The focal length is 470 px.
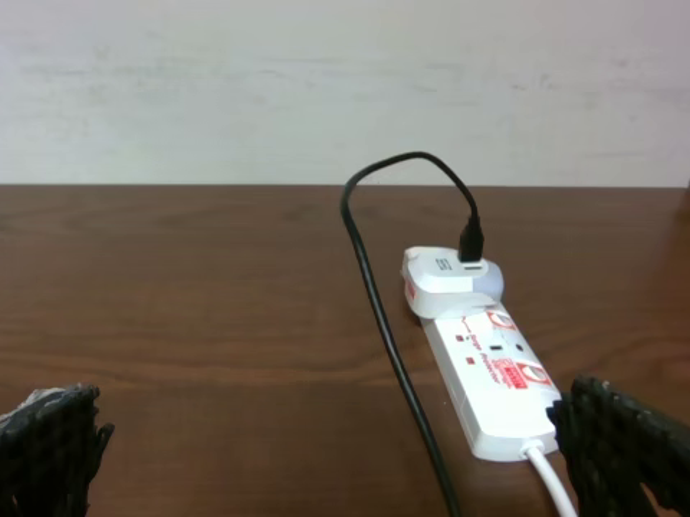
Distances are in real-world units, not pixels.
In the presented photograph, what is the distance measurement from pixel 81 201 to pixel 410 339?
424 millimetres

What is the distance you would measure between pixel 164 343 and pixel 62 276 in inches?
5.69

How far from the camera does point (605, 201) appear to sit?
0.63 metres

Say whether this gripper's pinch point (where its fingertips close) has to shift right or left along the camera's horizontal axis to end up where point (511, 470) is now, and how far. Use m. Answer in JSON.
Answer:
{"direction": "right", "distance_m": 0.100}

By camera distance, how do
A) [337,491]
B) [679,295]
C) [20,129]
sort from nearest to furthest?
[337,491]
[679,295]
[20,129]

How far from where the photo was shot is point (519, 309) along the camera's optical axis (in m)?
0.41

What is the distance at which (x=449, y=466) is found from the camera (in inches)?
10.69

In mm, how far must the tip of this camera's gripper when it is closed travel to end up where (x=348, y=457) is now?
196

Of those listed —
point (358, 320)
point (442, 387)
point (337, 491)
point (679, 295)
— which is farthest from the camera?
point (679, 295)

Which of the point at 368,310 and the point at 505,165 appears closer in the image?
the point at 368,310

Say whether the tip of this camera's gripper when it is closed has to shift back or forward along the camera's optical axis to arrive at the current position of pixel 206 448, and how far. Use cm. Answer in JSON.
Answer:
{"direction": "forward", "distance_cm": 17.5}

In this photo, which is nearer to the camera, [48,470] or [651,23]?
[48,470]

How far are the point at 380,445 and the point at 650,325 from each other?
27.5cm

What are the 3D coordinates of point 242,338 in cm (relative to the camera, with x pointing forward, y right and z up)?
(35.4, -7.9, -6.1)

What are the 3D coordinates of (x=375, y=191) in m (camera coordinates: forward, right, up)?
(0.600, 0.039, 0.085)

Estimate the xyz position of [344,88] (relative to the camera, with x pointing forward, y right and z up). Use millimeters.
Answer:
(562, -1, 206)

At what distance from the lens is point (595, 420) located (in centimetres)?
8.3

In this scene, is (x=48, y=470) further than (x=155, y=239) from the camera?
No

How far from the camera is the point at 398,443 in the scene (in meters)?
0.28

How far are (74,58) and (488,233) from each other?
0.51 m

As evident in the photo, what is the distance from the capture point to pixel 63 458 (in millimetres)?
82

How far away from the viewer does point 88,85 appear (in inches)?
20.68

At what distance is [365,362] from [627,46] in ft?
1.71

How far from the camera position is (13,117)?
532mm

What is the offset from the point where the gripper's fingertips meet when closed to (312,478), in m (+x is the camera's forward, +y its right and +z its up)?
(0.164, -0.012, -0.089)

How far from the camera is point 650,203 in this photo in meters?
0.63

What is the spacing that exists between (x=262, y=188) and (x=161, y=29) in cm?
21.3
